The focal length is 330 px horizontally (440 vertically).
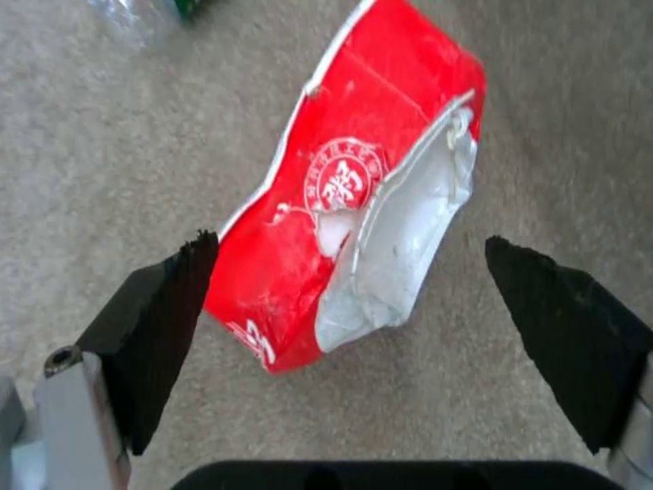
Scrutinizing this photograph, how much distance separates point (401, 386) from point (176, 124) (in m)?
0.185

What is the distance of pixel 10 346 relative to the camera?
0.661ft

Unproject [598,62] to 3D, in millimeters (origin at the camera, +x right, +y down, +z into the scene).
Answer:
(168, -86, 205)

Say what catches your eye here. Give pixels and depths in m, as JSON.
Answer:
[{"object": "red wrapper", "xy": [354, 198], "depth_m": 0.165}]

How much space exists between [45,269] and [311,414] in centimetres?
17.9

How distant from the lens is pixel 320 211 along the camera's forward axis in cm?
16.6

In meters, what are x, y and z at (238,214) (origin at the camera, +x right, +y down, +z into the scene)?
(-0.052, -0.015, 0.192)

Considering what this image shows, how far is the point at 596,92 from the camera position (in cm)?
20.2

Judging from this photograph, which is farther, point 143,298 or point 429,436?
point 429,436

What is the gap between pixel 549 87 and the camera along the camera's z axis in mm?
204

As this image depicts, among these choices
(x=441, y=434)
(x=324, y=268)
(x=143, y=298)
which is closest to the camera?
(x=143, y=298)

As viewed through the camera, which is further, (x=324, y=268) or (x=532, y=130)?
(x=532, y=130)

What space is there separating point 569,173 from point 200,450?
249 millimetres

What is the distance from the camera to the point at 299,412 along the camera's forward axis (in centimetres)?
19.0

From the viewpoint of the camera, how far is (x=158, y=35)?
0.219 meters

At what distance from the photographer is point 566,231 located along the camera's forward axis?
0.194 m

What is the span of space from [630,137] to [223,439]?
0.275 meters

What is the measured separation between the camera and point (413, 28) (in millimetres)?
172
